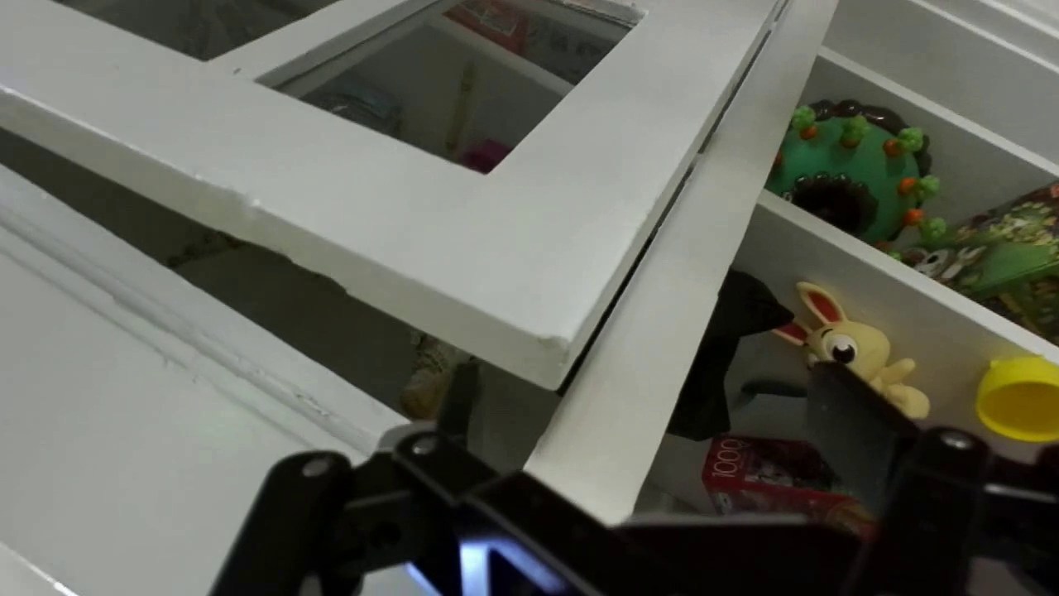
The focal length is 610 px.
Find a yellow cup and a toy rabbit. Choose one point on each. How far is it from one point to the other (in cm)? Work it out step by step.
Yellow cup: at (1016, 406), depth ≈ 41.2 cm
Toy rabbit: at (847, 342), depth ≈ 43.1 cm
Offset in the image plane ≈ 11.3 cm
Depth offset = 43.1 - 41.2 = 1.9 cm
Total distance = sqrt(offset in the image plane^2 + depth offset^2) = sqrt(11.3^2 + 1.9^2) = 11.5 cm
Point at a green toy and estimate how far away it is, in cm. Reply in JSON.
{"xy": [850, 170], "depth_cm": 61.1}
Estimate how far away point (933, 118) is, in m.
0.608
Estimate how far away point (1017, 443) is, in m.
0.448
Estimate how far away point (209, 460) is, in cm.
19.6
